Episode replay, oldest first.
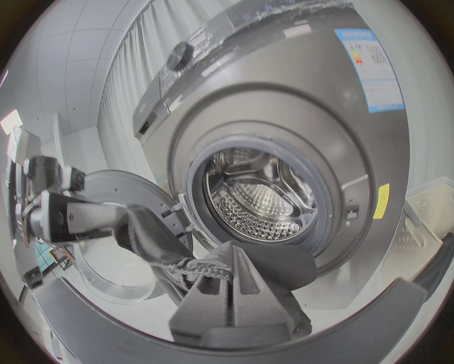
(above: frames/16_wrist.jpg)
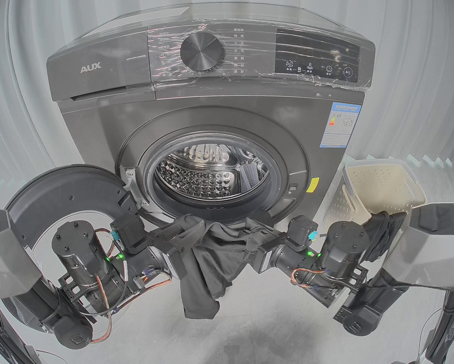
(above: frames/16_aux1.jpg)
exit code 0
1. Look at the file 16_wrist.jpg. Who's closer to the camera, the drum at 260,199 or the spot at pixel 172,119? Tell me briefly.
Closer: the spot at pixel 172,119
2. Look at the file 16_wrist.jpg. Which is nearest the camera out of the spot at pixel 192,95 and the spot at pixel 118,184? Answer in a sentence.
The spot at pixel 192,95 is nearer.
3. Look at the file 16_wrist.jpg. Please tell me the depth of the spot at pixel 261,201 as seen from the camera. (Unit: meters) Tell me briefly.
Close to 0.559 metres.
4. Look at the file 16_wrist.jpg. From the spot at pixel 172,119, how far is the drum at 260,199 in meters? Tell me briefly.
Approximately 0.478 metres.
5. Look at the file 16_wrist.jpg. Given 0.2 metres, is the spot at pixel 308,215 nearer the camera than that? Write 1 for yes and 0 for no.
0
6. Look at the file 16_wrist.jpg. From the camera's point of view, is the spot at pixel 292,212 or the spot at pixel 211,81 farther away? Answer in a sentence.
The more distant is the spot at pixel 292,212.
